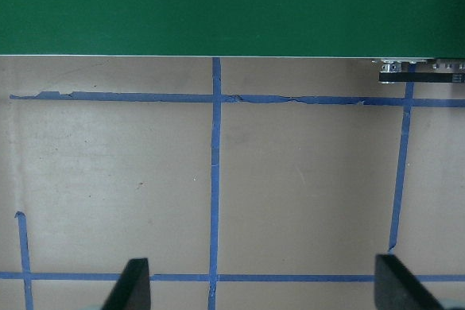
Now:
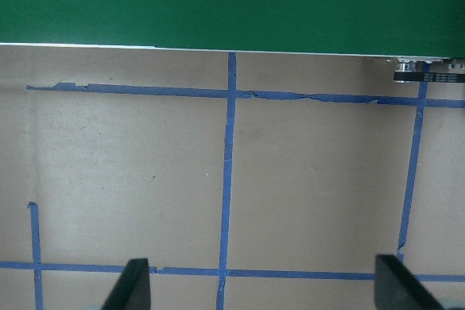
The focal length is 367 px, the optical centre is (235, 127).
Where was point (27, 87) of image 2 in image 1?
[10, 96]
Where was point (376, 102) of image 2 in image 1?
[362, 103]
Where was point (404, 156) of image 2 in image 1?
[393, 156]
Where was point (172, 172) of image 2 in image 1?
[160, 178]
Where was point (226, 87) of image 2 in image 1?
[211, 92]
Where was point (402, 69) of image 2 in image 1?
[387, 70]
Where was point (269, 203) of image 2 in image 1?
[257, 207]
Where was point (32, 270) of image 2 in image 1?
[21, 280]
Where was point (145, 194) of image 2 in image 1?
[132, 201]
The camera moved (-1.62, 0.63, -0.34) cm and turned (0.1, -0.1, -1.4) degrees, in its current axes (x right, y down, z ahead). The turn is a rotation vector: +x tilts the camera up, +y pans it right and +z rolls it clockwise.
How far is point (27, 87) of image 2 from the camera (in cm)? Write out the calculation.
Match in image 1: (10, 96)
Lens distortion: small
Without the rotation = (10, 96) rotated by (-0.1, 0.1, 1.4) degrees = (12, 91)
Shift in x = 12 - 27 = -15 px
Pixels from centre = 12 - 235 = -223 px
Depth = (focal length · move right - pixels from centre · move ahead) / shift = (367 · (-1.62) - (-223) · (-0.34)) / (-15) = (-594.54 - 75.82) / (-15) = -670.36 / (-15) = 44.7 cm
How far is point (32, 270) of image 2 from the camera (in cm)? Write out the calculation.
Match in image 1: (21, 280)
Lens distortion: small
Without the rotation = (21, 280) rotated by (-0.1, 0.1, 1.4) degrees = (18, 275)
Shift in x = 18 - 32 = -14 px
Pixels from centre = 18 - 235 = -217 px
Depth = (focal length · move right - pixels from centre · move ahead) / shift = (367 · (-1.62) - (-217) · (-0.34)) / (-14) = (-594.54 - 73.78) / (-14) = -668.32 / (-14) = 47.7 cm
